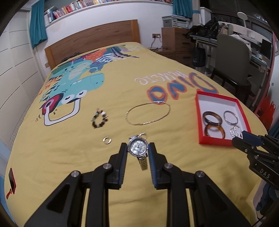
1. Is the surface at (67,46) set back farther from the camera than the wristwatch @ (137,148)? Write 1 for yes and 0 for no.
1
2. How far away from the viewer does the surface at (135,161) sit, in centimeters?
around 24.2 centimeters
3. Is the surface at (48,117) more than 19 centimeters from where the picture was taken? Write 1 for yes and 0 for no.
1
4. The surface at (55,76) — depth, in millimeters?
around 926 millimeters
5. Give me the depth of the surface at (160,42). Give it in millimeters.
around 1609 millimeters
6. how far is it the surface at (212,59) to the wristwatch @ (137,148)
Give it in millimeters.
around 2046 millimeters
